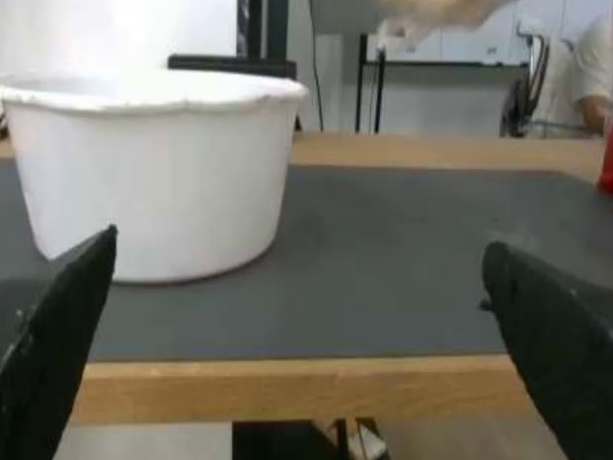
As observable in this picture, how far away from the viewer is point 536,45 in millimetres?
2469

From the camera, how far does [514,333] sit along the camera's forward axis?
0.120 meters

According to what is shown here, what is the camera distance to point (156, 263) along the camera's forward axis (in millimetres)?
306

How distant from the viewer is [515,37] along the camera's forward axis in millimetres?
3178

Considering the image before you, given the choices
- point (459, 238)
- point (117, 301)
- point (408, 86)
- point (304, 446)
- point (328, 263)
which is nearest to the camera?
point (117, 301)

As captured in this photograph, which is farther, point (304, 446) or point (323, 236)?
point (304, 446)

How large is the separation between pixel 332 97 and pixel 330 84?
64mm

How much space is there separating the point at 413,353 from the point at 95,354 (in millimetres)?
178

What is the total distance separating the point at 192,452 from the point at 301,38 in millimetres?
2307

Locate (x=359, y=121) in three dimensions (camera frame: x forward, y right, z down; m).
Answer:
(3.094, 0.326, -0.508)

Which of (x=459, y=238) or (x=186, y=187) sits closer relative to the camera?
(x=186, y=187)

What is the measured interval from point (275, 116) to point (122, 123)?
0.102 meters

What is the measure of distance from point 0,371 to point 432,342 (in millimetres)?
253

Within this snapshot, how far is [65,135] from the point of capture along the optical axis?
0.270 m

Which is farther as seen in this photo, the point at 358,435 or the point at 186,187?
the point at 358,435

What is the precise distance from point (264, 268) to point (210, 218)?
0.059m

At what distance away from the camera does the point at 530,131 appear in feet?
7.871

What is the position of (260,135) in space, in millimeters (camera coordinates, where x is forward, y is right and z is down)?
(318, -31, -47)

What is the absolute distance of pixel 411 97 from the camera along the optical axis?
329.7cm

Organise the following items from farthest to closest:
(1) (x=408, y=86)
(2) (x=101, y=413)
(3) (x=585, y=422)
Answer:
(1) (x=408, y=86) > (2) (x=101, y=413) > (3) (x=585, y=422)

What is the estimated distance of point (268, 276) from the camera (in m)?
0.347

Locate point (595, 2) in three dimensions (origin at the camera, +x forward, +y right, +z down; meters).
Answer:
(3.266, 1.821, -1.078)

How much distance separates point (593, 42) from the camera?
2230 mm
